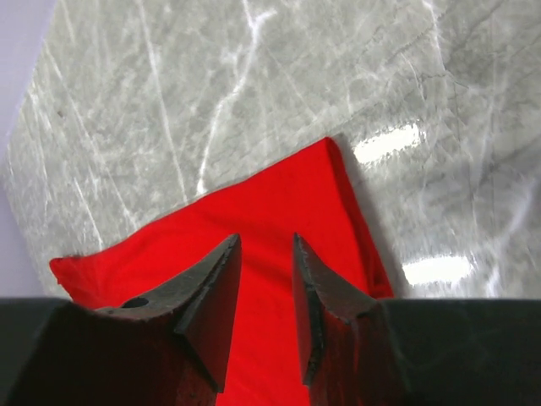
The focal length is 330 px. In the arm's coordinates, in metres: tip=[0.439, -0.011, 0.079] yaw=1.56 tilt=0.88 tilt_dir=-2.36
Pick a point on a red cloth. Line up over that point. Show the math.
Red cloth: at (303, 194)
Where the gripper would land: (338, 208)
Gap right in the image: about -0.026 m
Gap up in the image: about 0.003 m
Image right, in the arm's axes = (cos(yaw), sin(yaw)) = (cos(1.56), sin(1.56)) = (0.011, 1.000)
Image up, in the arm's axes = (-sin(yaw), cos(yaw)) = (-1.000, 0.011)
Move = gap right * image right + gap up * image up = -0.026 * (0.011, 1.000) + 0.003 * (-1.000, 0.011) = (-0.003, -0.026) m
Goal = tip + move = (0.439, -0.011) + (-0.003, -0.026) = (0.436, -0.037) m
Length of the move = sqrt((-0.003)^2 + (-0.026)^2) = 0.026 m
Lined up before the move (within 0.02 m)? 0.026 >= 0.02, so no
